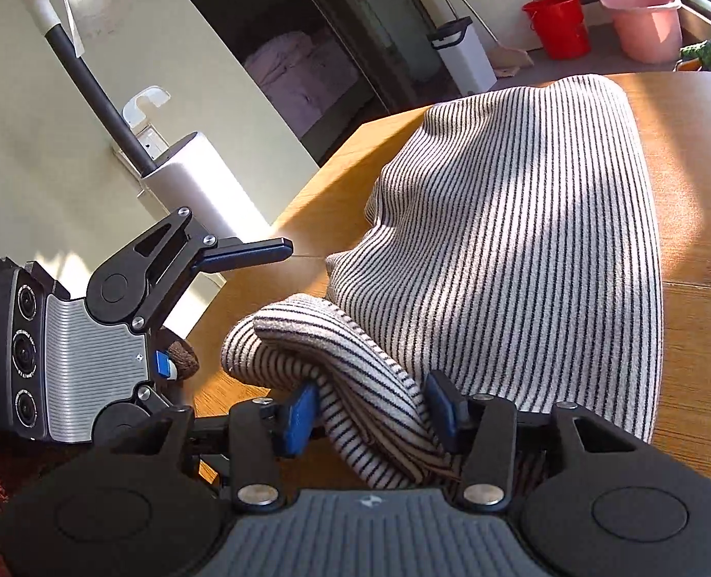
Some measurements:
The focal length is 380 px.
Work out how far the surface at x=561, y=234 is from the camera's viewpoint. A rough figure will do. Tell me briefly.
About 16 cm.
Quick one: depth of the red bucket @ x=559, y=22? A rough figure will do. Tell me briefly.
Approximately 133 cm.
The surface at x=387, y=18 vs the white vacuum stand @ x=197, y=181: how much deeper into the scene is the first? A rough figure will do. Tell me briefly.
Roughly 134 cm.
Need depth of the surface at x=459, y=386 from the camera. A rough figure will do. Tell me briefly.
Around 15 cm.
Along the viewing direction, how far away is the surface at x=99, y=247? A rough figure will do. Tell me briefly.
Somewhere near 56 cm.
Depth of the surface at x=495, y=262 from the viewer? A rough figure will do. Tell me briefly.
17 cm, roughly.
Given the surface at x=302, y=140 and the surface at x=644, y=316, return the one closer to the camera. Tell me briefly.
It's the surface at x=644, y=316.
